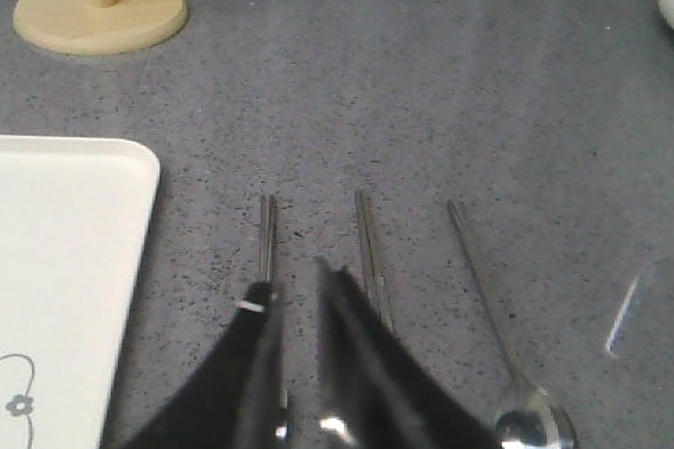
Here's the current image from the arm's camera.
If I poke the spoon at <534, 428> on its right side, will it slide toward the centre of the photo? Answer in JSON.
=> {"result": "yes"}
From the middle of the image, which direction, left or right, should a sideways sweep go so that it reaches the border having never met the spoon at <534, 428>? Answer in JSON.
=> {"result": "left"}
